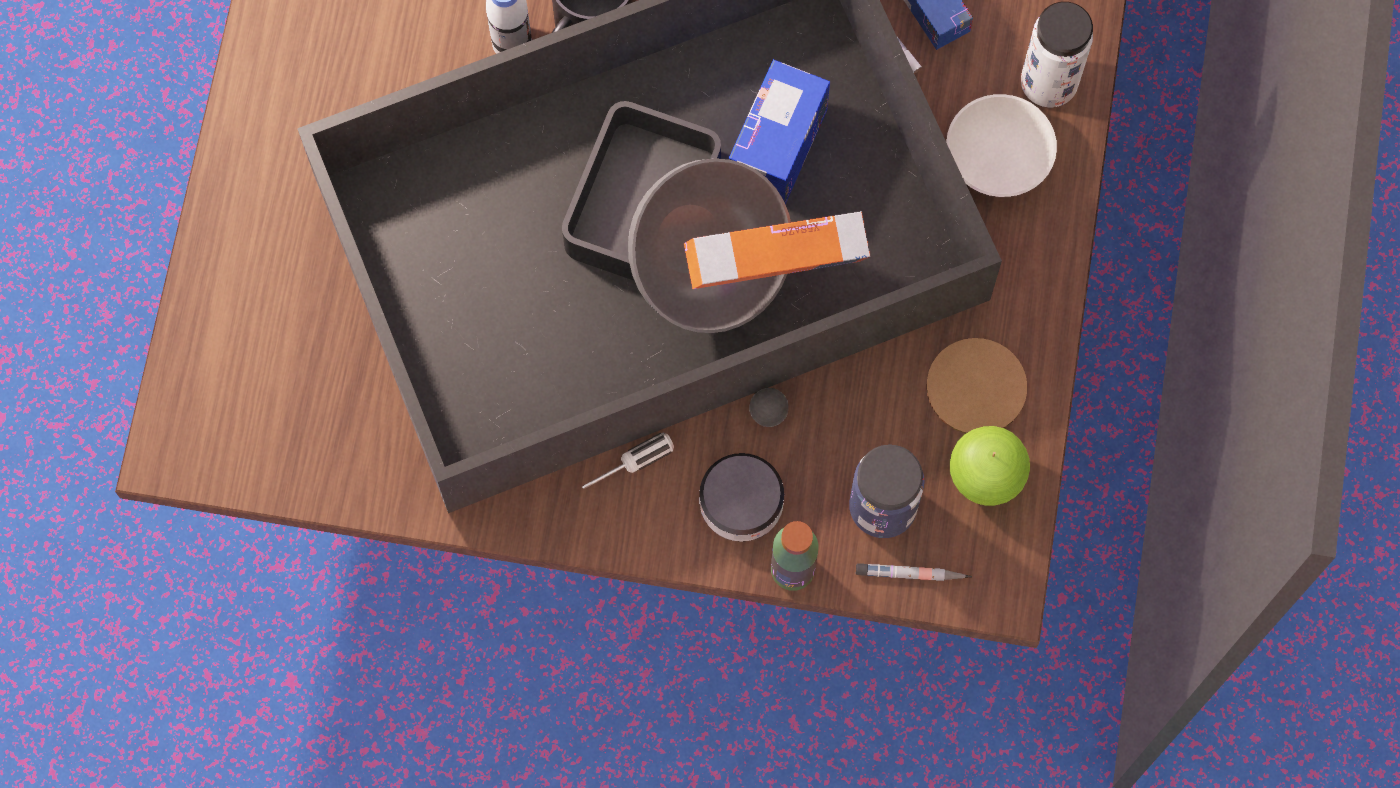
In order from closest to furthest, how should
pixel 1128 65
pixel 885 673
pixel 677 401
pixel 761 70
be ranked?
pixel 677 401
pixel 761 70
pixel 885 673
pixel 1128 65

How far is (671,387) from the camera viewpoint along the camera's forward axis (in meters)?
2.793

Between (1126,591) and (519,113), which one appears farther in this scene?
(1126,591)

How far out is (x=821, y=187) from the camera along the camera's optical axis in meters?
2.979

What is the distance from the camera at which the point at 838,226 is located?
2.838 meters

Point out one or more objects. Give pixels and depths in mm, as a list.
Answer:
- bottle [794,556]: 2749 mm
- box [782,125]: 2916 mm

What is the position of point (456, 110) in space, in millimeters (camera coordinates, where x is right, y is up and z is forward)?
(-253, 295, 2958)

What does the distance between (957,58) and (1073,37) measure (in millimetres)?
183

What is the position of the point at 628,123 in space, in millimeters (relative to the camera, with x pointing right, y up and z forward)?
(-75, 285, 2995)

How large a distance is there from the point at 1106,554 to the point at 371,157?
1.116 m

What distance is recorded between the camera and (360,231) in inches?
116.75

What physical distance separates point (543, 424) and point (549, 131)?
1.056 ft

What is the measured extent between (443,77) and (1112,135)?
1148mm

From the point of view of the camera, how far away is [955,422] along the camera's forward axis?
2.903m

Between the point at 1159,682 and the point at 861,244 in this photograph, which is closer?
the point at 861,244

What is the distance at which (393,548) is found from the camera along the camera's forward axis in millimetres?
3553

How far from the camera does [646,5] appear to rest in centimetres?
291.3

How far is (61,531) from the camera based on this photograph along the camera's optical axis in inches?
140.16
